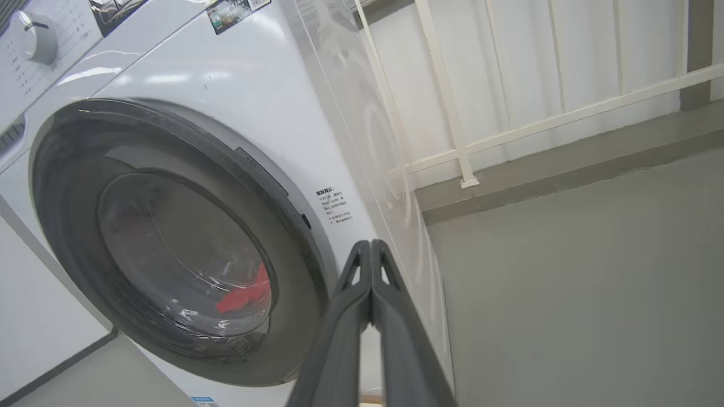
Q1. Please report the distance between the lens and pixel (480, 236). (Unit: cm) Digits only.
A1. 101.0

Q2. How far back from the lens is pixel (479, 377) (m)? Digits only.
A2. 0.573

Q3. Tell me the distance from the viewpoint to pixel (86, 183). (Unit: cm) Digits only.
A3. 36.3

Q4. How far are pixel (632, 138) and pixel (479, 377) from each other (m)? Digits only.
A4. 1.129

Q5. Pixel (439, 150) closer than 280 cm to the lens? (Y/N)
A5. Y.

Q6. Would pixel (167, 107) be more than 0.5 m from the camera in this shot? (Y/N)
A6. N.

